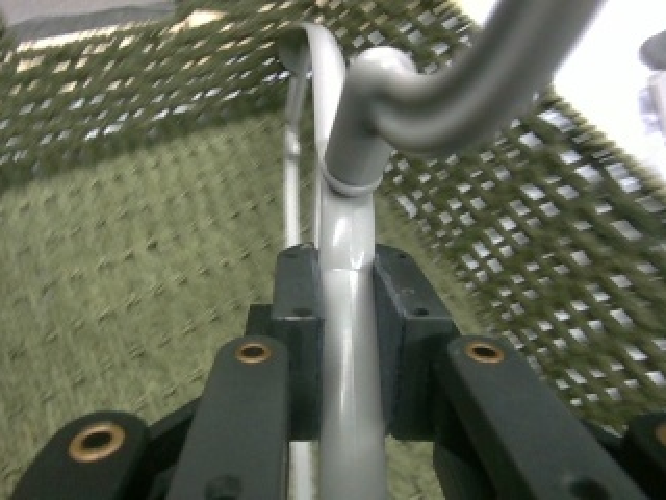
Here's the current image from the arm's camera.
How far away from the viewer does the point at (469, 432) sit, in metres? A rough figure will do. 0.06 metres
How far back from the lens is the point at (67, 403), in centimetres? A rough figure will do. 20 centimetres
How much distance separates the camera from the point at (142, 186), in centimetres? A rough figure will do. 26 centimetres
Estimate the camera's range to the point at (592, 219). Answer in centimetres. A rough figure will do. 18 centimetres
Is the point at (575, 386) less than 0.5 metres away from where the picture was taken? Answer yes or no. Yes
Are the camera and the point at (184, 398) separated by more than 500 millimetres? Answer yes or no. No
